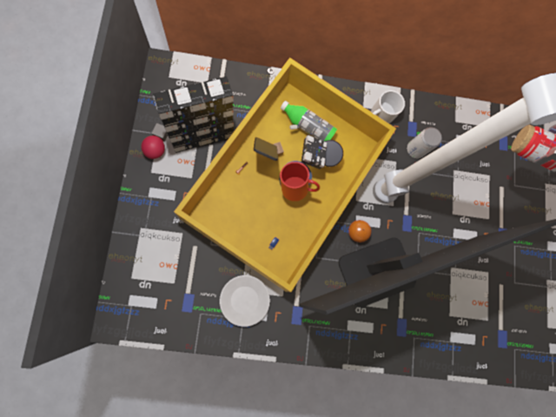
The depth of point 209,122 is 1.17 m.
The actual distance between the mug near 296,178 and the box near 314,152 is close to 0.10 m.
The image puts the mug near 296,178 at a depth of 1.28 m.
